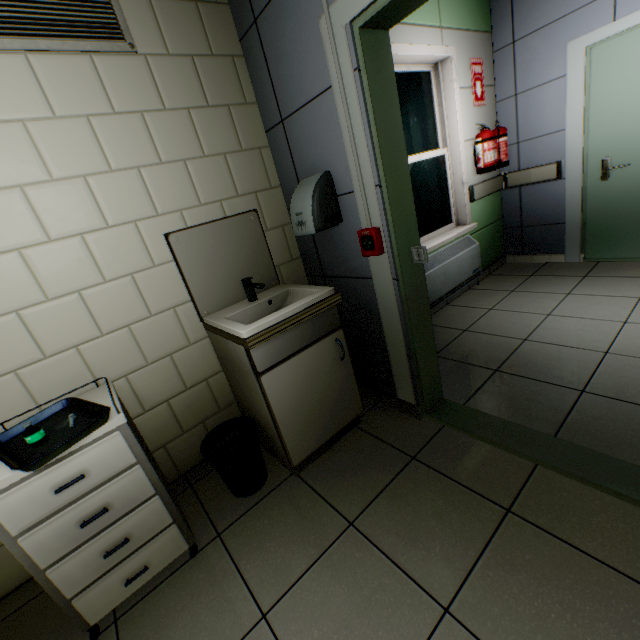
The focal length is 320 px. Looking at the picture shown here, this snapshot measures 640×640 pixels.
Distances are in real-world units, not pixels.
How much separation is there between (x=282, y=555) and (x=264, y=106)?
8.09 feet

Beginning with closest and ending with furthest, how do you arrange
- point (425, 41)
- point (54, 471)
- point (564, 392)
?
point (54, 471)
point (564, 392)
point (425, 41)

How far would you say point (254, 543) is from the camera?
158cm

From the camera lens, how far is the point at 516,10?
3.28 metres

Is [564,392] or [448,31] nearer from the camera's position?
[564,392]

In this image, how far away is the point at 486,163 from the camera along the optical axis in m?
3.46

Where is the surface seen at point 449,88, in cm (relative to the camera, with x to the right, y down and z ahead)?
(130, -233, 322)

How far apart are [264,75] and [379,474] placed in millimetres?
2366

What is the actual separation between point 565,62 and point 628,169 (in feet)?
4.02

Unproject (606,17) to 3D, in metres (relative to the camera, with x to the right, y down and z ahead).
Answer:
(2.56, -2.70, 2.86)

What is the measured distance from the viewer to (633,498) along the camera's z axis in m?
1.30

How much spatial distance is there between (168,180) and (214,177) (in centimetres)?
27

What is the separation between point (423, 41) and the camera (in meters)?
2.86

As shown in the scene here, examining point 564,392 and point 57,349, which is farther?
point 564,392

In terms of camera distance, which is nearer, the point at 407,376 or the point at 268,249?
the point at 407,376

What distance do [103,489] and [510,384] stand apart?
2.33 metres

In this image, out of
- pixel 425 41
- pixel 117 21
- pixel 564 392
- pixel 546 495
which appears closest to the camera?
pixel 546 495

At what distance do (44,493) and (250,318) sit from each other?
1152 millimetres

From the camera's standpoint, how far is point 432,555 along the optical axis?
1.33 m

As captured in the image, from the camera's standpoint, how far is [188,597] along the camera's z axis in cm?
143

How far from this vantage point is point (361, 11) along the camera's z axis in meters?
1.29

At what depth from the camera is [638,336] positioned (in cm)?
226

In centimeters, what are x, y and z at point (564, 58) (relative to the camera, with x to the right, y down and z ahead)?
(241, -258, 316)
